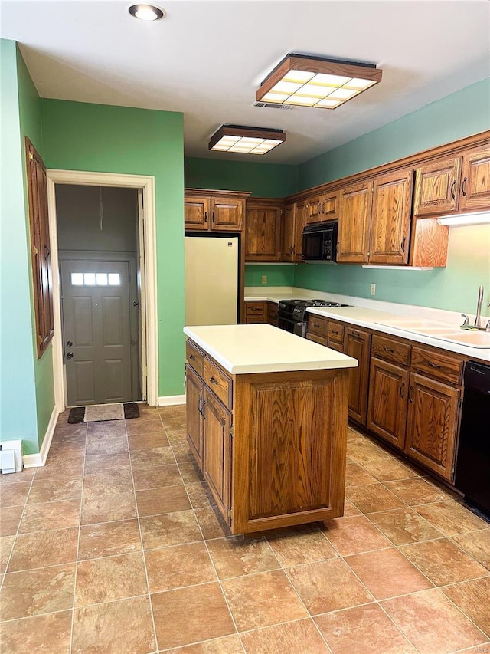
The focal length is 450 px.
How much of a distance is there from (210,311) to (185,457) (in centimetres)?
212

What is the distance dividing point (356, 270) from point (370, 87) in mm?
2084

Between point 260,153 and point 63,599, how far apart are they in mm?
4559

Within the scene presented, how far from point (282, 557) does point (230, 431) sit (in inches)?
25.4

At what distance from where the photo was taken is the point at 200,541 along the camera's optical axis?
223cm

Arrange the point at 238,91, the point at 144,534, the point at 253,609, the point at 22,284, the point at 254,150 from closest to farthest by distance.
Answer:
the point at 253,609 < the point at 144,534 < the point at 22,284 < the point at 238,91 < the point at 254,150

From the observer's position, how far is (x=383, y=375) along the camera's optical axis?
10.9 ft

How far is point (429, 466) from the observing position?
2.86 meters

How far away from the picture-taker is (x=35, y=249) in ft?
10.2

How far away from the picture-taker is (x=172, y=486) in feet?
9.13

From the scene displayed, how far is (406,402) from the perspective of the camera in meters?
3.06

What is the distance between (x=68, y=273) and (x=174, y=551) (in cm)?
402

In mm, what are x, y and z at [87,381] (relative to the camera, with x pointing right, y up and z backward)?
(-1954, -675, -5594)

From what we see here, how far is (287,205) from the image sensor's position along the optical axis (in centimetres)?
570

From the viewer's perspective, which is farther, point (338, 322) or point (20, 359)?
point (338, 322)

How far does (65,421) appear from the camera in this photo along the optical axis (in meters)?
3.88

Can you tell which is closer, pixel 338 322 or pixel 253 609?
pixel 253 609

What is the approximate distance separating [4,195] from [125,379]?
332cm

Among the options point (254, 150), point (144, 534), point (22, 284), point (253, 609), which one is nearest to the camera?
point (253, 609)

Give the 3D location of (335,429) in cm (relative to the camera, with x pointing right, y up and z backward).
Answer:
(45, -51, -222)

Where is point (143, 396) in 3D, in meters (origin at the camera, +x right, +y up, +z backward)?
(-1.04, -0.71, -4.63)

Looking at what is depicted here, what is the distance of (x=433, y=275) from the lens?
3633mm

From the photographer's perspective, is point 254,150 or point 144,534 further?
point 254,150
